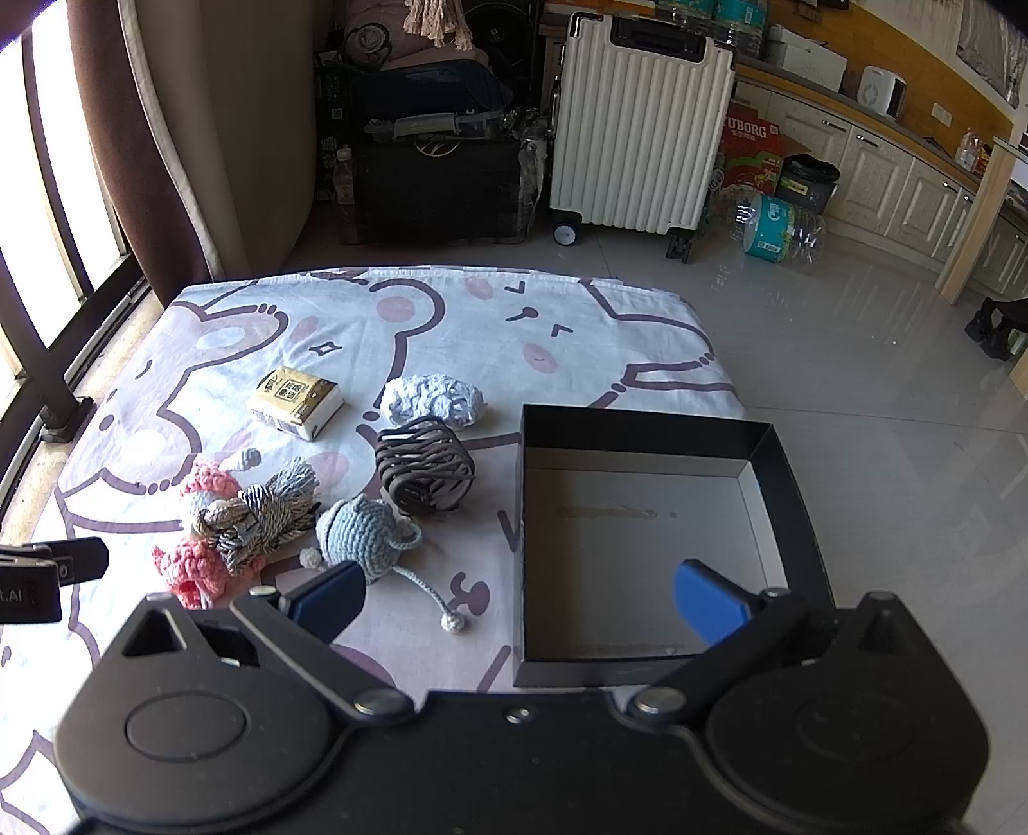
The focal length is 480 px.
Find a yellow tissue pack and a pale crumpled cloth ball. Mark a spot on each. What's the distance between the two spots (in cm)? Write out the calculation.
Yellow tissue pack: at (296, 402), depth ≈ 37.2 cm
Pale crumpled cloth ball: at (434, 399), depth ≈ 36.5 cm
Difference in the image plane ≈ 12.3 cm
Depth difference = 37.2 - 36.5 = 0.7 cm
Straight-line distance = √(difference in the image plane² + depth difference²) = √(12.3² + 0.7²) = 12.3 cm
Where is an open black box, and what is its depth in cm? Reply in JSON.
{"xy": [649, 431], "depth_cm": 34.5}
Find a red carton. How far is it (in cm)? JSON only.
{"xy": [752, 151], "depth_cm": 103.8}
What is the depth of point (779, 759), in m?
0.041
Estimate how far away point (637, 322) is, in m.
0.525
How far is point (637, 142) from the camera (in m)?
0.821
